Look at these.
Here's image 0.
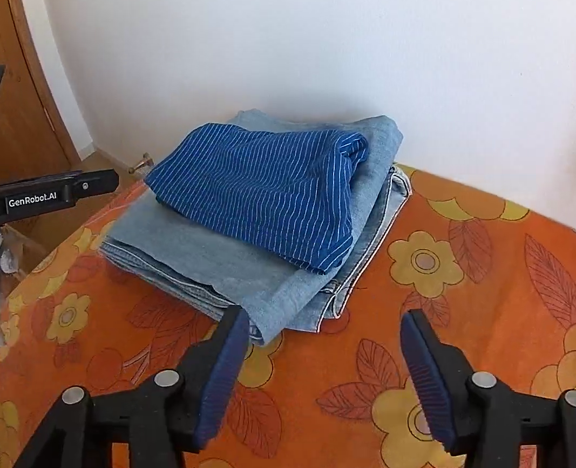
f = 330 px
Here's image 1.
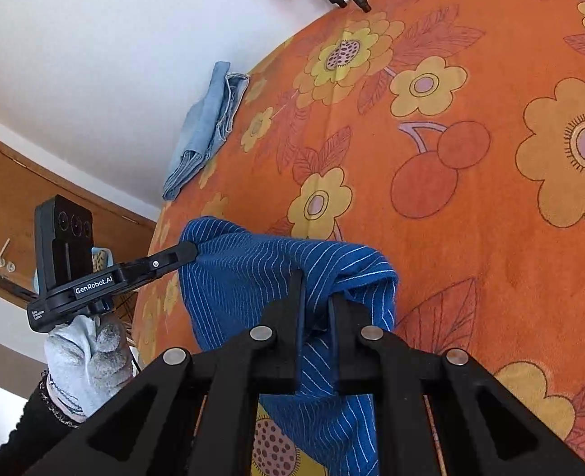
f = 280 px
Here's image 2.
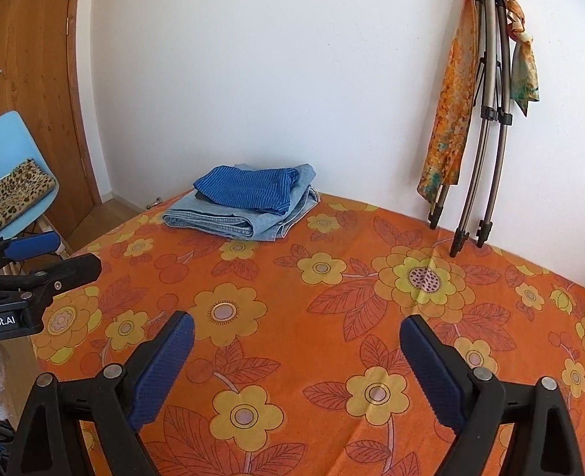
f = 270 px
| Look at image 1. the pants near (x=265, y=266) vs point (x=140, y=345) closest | The pants near (x=265, y=266) |
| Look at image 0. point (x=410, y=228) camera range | 29.5cm |
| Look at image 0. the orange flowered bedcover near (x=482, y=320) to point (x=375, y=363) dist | 9.0cm |
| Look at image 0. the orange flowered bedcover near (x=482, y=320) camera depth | 21.5cm |
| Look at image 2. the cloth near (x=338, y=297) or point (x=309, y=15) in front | The cloth near (x=338, y=297) |
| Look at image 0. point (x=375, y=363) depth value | 21.3cm |
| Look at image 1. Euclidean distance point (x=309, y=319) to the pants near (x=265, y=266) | 5.5cm |
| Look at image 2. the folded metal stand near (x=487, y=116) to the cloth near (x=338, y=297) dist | 34.1cm |
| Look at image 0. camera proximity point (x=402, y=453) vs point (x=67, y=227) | Point (x=402, y=453) |
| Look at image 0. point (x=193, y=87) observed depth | 53.8cm |
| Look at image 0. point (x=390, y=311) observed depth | 24.0cm |
